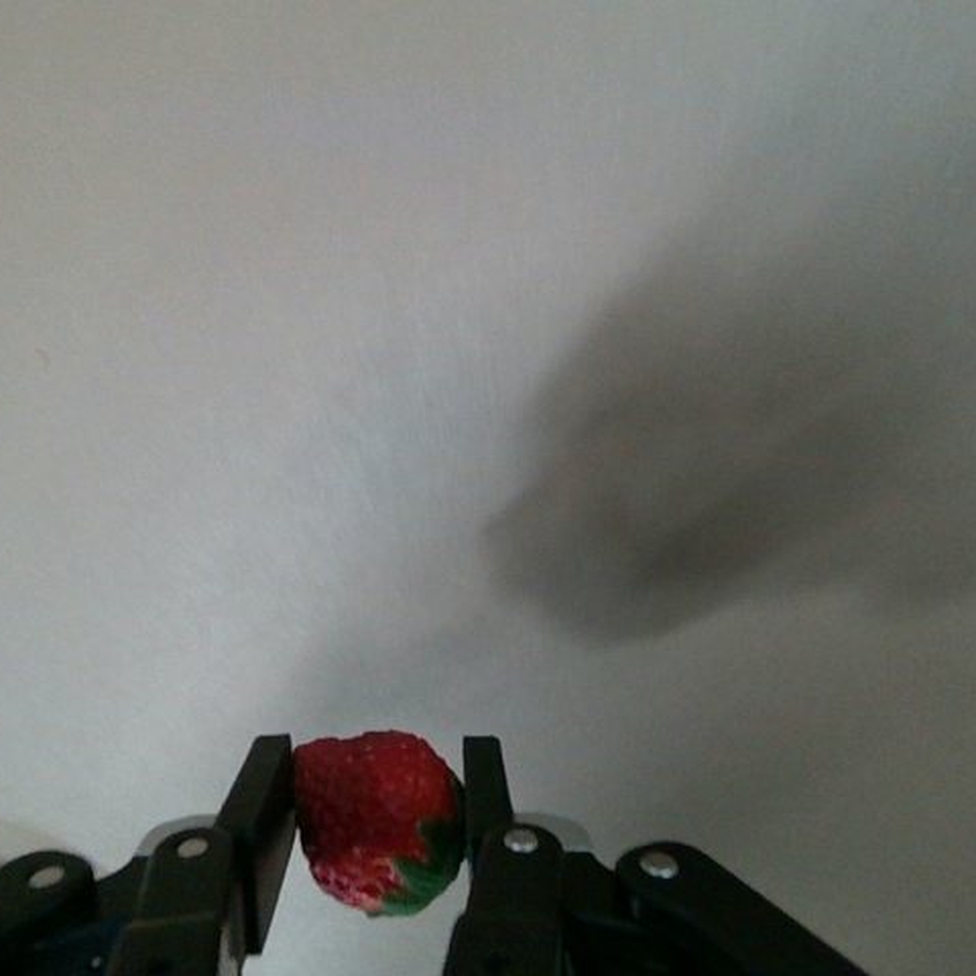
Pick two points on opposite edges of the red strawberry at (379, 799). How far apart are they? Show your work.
Actual size ≈ 3.3 cm
Edge pixels: (371, 732), (394, 915)
Apparent size = sqrt((394 - 371)^2 + (915 - 732)^2) = 184 px
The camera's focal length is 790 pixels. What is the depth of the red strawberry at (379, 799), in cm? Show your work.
Distance from the camera = focal length * actual size / apparent size = 790 * 3.3 / 184 = 14.2 cm
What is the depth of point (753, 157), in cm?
14.2
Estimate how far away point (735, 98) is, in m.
0.139
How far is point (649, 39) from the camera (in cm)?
14.0
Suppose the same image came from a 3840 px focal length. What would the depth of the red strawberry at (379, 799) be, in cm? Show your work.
Distance from the camera = focal length * actual size / apparent size = 3840 * 3.3 / 184 = 68.9 cm
